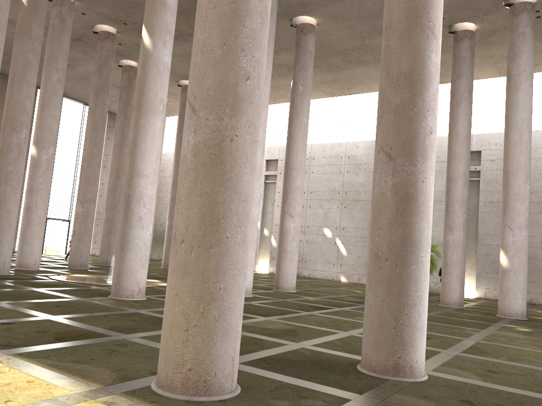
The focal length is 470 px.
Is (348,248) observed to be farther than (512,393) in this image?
Yes

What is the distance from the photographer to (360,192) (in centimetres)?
2695

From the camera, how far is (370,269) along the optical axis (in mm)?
6124

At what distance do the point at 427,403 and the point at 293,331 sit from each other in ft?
13.0

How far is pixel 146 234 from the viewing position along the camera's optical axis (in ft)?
37.2

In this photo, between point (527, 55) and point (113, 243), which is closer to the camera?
point (527, 55)

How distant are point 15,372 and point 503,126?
23.9 m

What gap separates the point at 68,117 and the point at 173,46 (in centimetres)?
1359

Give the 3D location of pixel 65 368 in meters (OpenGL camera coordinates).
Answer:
(-2.16, -1.75, -4.95)

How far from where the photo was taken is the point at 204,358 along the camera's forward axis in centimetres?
437

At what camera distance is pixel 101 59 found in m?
20.2

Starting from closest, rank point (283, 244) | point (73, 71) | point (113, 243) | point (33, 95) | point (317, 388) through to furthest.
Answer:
point (317, 388)
point (33, 95)
point (283, 244)
point (113, 243)
point (73, 71)

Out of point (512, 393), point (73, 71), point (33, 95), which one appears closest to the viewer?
point (512, 393)

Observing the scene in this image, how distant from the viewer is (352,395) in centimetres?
490

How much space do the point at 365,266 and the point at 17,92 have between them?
742 inches

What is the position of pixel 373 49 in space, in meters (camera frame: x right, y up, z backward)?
(4.48, 6.67, -20.44)

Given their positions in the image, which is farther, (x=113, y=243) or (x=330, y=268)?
(x=330, y=268)

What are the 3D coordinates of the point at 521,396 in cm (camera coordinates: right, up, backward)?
(290, -224, -544)

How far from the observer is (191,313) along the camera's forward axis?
174 inches

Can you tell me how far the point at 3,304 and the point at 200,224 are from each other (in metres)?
6.26

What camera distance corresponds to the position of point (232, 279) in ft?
14.9

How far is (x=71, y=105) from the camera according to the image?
31946 millimetres

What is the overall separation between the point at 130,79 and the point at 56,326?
19.3 meters
